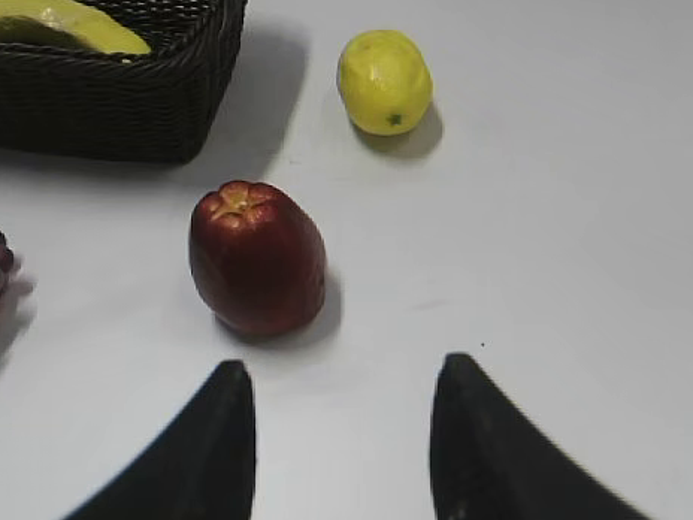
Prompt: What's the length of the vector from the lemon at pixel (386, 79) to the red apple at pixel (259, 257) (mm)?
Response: 176

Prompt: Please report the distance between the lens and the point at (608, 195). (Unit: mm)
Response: 460

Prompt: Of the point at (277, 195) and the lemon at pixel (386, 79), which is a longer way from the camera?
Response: lemon at pixel (386, 79)

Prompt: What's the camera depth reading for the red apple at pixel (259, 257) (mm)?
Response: 370

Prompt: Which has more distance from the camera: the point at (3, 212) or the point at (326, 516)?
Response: point at (3, 212)

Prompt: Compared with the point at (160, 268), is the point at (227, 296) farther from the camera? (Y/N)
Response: N

